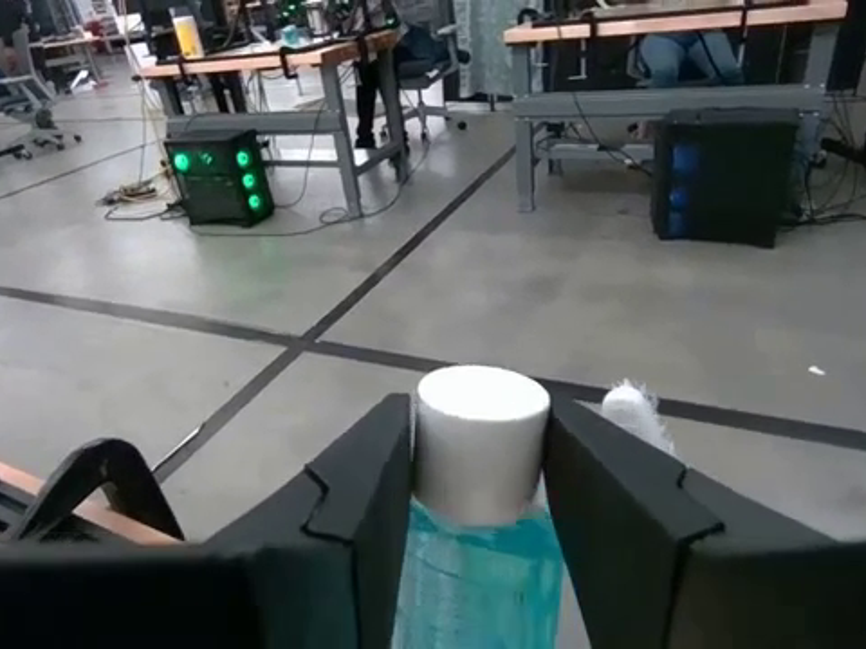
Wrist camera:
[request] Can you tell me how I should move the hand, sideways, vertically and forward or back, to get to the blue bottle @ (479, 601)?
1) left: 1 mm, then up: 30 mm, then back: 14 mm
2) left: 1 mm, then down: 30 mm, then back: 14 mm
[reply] 2
